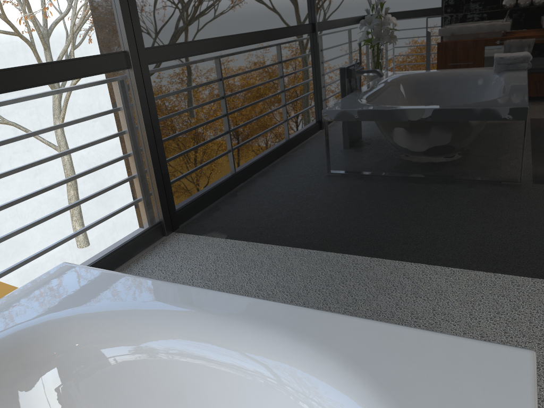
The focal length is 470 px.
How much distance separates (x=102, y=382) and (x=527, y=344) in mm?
1403

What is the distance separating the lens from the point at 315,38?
6.80 feet

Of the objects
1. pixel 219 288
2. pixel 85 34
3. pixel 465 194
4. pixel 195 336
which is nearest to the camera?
pixel 195 336

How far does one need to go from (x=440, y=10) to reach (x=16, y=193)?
3.16m

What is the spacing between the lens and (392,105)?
6.66 ft

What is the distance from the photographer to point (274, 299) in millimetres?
2084

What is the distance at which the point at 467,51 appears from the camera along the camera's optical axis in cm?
182

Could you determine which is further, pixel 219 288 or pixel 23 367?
pixel 219 288

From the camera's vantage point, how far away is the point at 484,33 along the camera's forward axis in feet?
5.84

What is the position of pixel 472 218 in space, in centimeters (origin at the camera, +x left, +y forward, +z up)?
(-87, 205, -8)

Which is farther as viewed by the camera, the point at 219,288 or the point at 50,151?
the point at 50,151

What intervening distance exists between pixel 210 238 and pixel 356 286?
99 cm

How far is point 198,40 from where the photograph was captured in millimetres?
2333

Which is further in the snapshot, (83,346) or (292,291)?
(292,291)

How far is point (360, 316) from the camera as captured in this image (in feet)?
6.25

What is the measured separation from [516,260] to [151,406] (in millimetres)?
1632

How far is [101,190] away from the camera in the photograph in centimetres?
578

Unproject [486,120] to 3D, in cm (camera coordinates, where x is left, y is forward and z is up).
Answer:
(-86, 188, 32)

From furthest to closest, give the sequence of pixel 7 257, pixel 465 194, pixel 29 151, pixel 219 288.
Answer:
pixel 29 151 > pixel 7 257 > pixel 219 288 > pixel 465 194

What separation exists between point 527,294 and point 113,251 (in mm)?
1970

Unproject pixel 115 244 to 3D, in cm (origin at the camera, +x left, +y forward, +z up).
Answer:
(197, 592, -56)

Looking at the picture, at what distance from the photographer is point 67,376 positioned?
3.78 ft

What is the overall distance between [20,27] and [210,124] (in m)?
2.26
